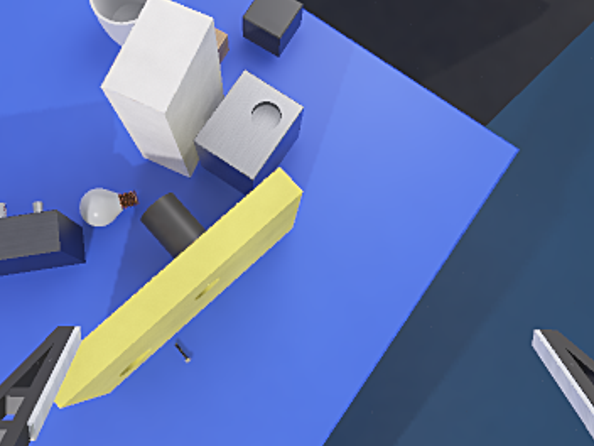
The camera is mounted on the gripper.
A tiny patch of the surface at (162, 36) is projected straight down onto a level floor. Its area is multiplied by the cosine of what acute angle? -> about 0 degrees
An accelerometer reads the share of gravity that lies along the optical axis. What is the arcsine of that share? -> about 79 degrees
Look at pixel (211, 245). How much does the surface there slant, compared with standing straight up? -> about 90 degrees
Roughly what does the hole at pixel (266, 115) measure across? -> about 0.024 m
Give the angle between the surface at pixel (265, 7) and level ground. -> about 0 degrees
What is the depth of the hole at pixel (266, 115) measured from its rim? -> about 0.008 m
